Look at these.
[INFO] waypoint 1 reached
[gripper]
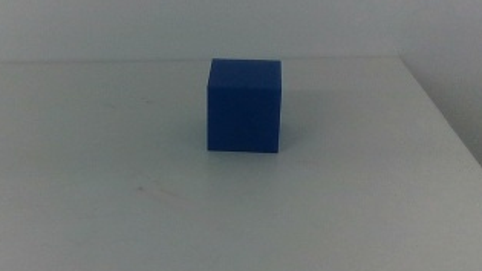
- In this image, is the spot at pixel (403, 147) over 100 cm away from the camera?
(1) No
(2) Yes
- 1
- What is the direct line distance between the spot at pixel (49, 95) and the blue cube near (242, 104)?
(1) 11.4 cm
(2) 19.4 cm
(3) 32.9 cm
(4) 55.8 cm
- 2
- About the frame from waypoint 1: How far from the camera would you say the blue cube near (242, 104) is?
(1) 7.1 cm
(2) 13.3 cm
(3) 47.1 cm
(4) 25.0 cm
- 3
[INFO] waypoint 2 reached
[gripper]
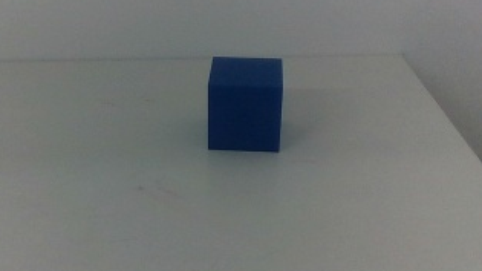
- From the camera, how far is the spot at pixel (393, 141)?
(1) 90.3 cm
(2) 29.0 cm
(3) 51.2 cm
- 3
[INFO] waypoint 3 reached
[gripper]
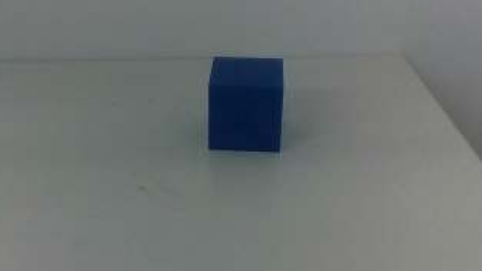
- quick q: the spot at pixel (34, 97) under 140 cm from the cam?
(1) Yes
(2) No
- 1
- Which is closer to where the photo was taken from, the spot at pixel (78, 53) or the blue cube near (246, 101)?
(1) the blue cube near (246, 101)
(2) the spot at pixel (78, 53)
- 1
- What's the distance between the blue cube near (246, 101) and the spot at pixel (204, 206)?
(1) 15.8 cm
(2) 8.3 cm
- 2
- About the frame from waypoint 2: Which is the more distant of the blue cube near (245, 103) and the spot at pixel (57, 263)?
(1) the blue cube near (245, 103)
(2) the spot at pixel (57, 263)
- 1
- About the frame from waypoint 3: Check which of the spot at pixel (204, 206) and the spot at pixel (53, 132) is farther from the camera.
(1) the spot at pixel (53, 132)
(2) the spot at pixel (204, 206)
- 1
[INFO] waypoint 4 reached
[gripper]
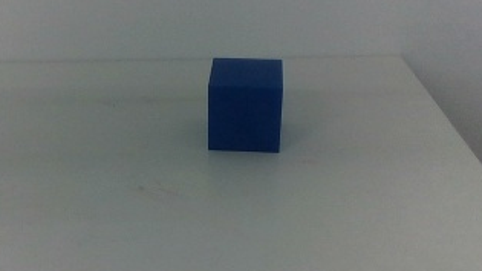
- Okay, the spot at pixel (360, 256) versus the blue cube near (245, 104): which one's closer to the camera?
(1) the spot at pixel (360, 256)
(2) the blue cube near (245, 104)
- 1
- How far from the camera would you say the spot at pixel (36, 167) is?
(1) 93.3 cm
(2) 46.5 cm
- 2
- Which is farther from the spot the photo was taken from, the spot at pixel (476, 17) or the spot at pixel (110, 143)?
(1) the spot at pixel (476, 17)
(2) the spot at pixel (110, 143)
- 1
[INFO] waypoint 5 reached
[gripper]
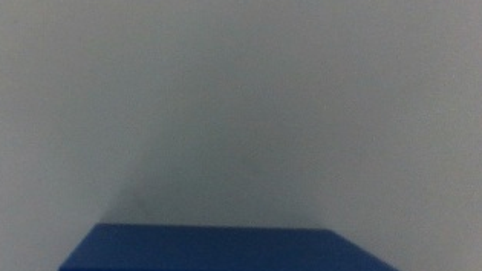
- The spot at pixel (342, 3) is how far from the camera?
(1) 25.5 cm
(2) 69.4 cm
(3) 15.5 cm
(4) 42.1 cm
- 3
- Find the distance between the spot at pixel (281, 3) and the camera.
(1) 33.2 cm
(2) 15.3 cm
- 2
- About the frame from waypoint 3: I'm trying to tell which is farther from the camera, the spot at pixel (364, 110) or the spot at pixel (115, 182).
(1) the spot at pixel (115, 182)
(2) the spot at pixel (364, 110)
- 2
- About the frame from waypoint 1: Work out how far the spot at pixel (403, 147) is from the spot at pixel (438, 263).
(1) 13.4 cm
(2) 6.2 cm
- 1
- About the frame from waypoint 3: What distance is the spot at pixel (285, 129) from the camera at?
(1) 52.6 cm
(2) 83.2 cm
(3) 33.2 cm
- 1
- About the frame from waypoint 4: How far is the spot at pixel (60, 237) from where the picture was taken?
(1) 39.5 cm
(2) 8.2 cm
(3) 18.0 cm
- 1
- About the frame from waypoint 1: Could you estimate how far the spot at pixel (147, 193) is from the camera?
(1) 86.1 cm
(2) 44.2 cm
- 2
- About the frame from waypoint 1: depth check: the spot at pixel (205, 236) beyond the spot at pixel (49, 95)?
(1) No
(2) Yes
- 1
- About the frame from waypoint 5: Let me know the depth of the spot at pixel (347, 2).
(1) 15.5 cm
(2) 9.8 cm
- 1
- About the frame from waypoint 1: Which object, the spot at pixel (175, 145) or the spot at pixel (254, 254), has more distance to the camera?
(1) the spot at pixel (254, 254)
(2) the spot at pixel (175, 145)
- 2
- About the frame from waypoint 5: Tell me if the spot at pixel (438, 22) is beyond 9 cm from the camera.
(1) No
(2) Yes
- 2
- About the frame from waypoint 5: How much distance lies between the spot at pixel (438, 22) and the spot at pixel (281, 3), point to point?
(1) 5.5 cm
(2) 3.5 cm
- 2
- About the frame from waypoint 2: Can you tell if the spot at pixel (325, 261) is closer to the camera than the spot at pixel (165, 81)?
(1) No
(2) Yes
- 2
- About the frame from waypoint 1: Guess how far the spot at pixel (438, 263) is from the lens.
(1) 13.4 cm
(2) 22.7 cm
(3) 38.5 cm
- 3
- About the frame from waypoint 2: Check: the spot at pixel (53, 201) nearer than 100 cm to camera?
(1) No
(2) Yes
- 2
